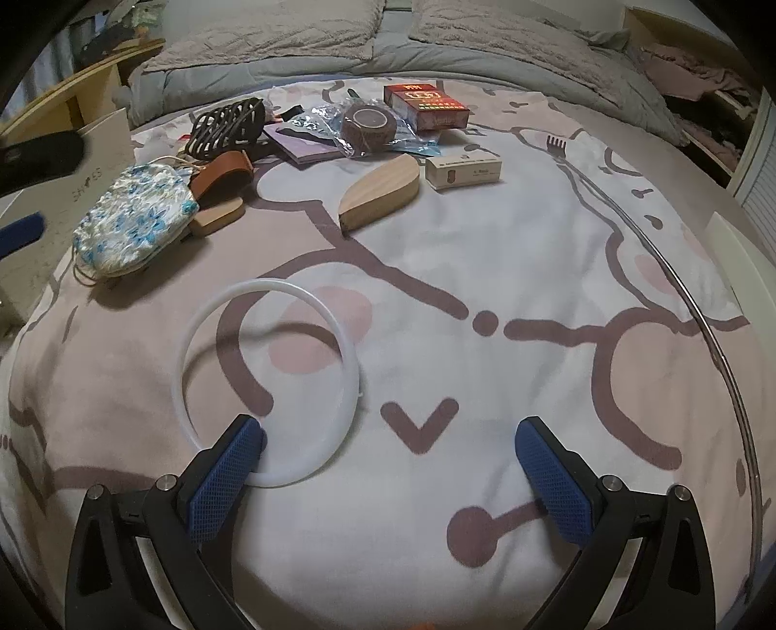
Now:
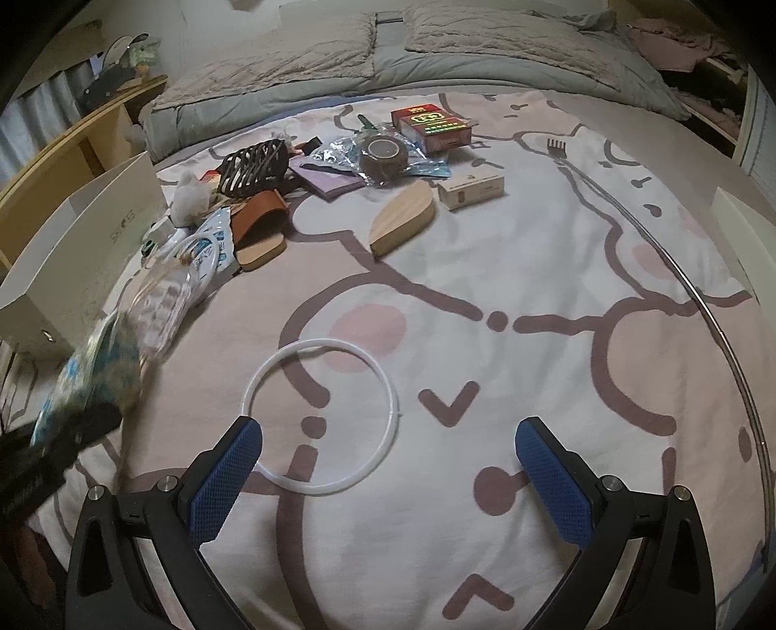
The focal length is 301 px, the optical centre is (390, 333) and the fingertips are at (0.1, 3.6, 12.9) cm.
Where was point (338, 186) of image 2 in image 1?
[314, 153]
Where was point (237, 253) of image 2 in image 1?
[190, 217]
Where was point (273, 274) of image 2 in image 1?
[225, 242]
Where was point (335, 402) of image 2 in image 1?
[277, 408]
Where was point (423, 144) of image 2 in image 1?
[414, 121]
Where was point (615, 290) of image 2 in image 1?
[618, 298]
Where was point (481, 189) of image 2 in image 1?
[475, 171]
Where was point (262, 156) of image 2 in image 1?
[236, 115]
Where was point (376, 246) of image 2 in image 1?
[346, 219]
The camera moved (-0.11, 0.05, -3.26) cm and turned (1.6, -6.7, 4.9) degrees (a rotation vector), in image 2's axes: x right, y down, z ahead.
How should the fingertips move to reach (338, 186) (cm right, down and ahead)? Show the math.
In image 1: (314, 153)
Lens distortion: too large to triangulate
Depth by eye ≈ 24.7 cm
Right of the camera ≈ -4.7 cm
Down from the camera ≈ -13.4 cm
From the fingertips = (right, down, depth) - fingertips = (-4.7, -13.4, 24.7) - (0.1, 3.6, 12.9) = (-4.8, -17.0, 11.8) cm
If I closed now, would that point be between the fingertips? no
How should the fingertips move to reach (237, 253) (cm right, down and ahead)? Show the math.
In image 1: (190, 217)
Lens distortion: too large to triangulate
Depth by eye ≈ 21.2 cm
Right of the camera ≈ -12.2 cm
Down from the camera ≈ -6.4 cm
From the fingertips = (right, down, depth) - fingertips = (-12.2, -6.4, 21.2) - (0.1, 3.6, 12.9) = (-12.3, -10.0, 8.3) cm
If I closed now, would that point be between the fingertips? no
